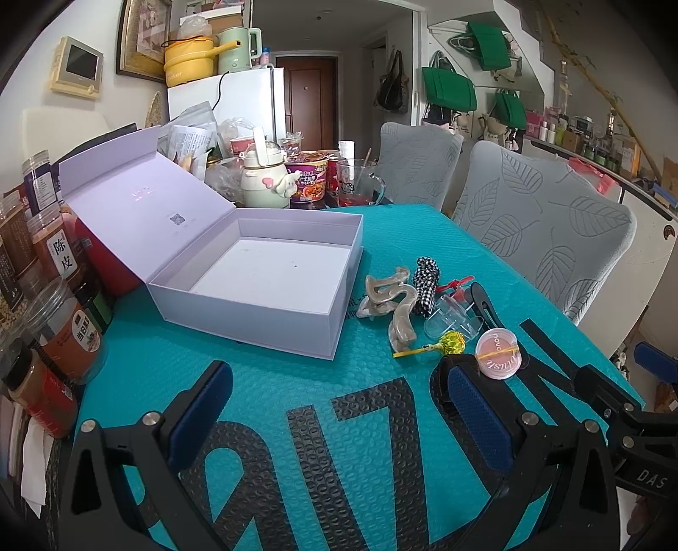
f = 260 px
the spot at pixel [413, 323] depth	0.28 metres
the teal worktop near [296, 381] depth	0.22 metres
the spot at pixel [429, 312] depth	0.27 metres
